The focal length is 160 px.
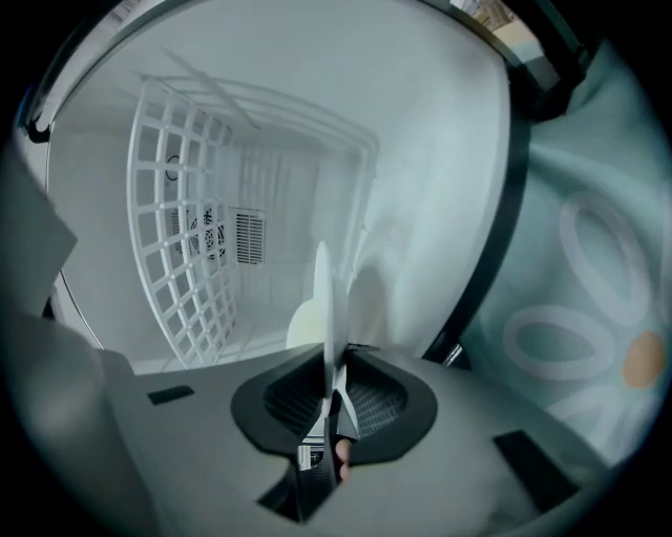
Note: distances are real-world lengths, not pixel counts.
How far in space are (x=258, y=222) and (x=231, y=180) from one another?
0.08 m

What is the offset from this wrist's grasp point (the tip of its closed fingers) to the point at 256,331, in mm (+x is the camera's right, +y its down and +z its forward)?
(-146, 74, 168)

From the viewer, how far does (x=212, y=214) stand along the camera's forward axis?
21.5 cm

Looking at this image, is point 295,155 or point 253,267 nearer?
point 295,155

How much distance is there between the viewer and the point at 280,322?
305 mm

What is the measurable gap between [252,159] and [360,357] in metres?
0.27

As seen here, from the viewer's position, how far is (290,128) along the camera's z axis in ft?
0.56

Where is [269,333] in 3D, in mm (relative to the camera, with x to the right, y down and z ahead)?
(-129, 130, 282)

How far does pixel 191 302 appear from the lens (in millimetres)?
271

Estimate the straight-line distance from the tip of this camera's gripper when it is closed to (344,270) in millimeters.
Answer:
158

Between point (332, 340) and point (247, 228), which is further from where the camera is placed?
point (247, 228)

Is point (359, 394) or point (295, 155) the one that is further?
point (295, 155)

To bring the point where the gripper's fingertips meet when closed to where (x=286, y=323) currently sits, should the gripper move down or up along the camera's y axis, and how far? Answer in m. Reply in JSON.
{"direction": "down", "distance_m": 0.065}

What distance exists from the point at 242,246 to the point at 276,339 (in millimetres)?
179

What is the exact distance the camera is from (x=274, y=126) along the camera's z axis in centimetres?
16.5

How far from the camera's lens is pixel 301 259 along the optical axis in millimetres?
263

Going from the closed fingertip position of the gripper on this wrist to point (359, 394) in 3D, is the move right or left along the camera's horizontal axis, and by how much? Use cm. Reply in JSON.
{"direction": "right", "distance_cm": 2.2}

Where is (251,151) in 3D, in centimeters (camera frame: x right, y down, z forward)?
(-12.4, -16.8, 18.7)

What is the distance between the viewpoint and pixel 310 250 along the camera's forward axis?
0.26 meters

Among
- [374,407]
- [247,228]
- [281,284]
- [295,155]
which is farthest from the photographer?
[281,284]

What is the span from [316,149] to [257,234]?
0.16m

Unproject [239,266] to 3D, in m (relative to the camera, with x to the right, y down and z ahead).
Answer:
(-0.172, 0.001, 0.259)

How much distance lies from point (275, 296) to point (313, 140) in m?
0.27

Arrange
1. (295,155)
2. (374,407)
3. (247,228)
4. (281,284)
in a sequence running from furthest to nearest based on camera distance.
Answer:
(281,284), (247,228), (295,155), (374,407)

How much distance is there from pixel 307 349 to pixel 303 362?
1.4 centimetres

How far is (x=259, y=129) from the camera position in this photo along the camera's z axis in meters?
0.17

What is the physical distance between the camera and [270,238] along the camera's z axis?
24.5 cm
